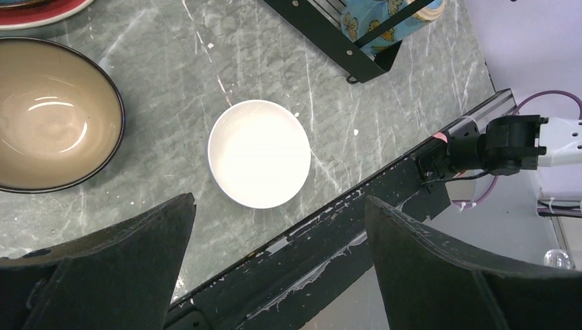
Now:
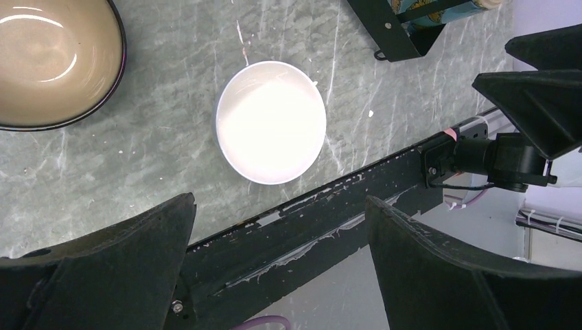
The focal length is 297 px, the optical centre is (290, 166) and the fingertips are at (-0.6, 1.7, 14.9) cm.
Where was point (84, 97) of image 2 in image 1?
[94, 159]
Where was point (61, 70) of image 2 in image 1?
[75, 141]
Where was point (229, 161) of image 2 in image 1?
[228, 195]
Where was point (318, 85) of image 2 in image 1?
[300, 115]
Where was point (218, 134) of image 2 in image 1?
[214, 173]
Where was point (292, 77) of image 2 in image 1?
[270, 111]
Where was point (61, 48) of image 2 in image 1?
[75, 124]
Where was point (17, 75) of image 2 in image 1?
[42, 151]
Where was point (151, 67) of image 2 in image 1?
[149, 126]
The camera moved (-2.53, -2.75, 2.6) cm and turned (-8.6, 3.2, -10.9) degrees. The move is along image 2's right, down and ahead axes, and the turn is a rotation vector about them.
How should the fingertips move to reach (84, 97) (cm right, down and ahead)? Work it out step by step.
Same point in image 1: (94, 159)
Lens distortion: small
Corrected for the turn = (94, 159) rotated by (8.6, -3.2, 10.9) degrees = (74, 72)
Shift in y = 72 − 97 = -25 px
Pixels from centre = 72 − 166 = -94 px
Depth = (focal length × move down − pixels from centre × move ahead) / shift = (297 × (-2.75) − (-94) × 2.6) / (-25) = (-816.75 − (-244.4)) / (-25) = -572.35 / (-25) = 22.9 cm
Right of the camera ≈ -16.1 cm
Down from the camera ≈ -5.4 cm
Offset = (right, down, depth) − fingertips = (-16.1, -5.4, 22.9) − (-0.6, 1.7, 14.9) = (-15.5, -7.1, 8.0) cm
Is that point where the fingertips would close? no
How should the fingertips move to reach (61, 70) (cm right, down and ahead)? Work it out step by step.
Same point in image 1: (75, 141)
Lens distortion: small
Corrected for the turn = (75, 141) rotated by (8.6, -3.2, 10.9) degrees = (54, 48)
Shift in y = 48 − 70 = -22 px
Pixels from centre = 48 − 166 = -118 px
Depth = (focal length × move down − pixels from centre × move ahead) / shift = (297 × (-2.75) − (-118) × 2.6) / (-22) = (-816.75 − (-306.8)) / (-22) = -509.95 / (-22) = 23.2 cm
Right of the camera ≈ -18.1 cm
Down from the camera ≈ -7.6 cm
Offset = (right, down, depth) − fingertips = (-18.1, -7.6, 23.2) − (-0.6, 1.7, 14.9) = (-17.5, -9.3, 8.3) cm
Is that point where the fingertips would close? no
